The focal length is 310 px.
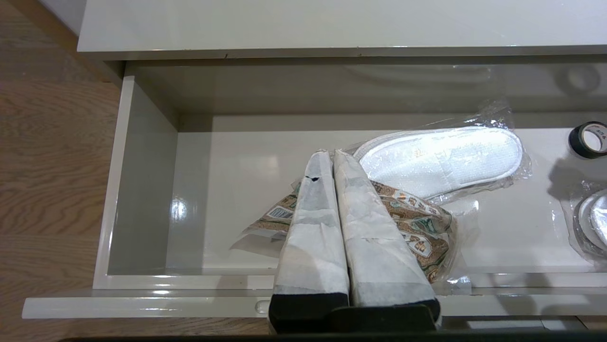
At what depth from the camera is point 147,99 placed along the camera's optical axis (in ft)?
1.415

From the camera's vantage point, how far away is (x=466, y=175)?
48.7cm

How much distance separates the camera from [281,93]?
465mm

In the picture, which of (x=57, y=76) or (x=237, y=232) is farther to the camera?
(x=57, y=76)

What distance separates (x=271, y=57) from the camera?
36.4 cm

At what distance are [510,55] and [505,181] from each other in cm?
23.0

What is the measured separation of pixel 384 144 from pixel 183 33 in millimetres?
322

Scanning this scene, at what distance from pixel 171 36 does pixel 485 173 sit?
0.486 meters

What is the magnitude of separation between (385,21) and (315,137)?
22.7 centimetres

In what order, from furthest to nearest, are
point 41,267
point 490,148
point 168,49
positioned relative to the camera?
point 41,267
point 490,148
point 168,49

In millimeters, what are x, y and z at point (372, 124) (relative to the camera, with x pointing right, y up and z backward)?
(118, 91, -545)

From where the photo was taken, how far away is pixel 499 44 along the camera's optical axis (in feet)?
1.149

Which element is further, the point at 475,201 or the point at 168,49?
the point at 475,201

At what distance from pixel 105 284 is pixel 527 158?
0.656 meters

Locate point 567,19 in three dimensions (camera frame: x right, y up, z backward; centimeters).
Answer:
(31.0, 18.5, -36.1)

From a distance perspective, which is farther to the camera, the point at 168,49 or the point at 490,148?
the point at 490,148

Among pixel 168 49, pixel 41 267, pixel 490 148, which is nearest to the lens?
pixel 168 49

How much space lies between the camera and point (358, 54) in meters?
0.359

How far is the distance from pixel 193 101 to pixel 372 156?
11.83 inches

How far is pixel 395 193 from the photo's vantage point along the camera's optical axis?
478 mm

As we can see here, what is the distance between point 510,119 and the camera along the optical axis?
0.547m

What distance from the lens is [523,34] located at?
354 mm

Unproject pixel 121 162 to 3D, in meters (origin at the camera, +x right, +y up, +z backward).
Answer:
(-0.225, 0.017, -0.373)
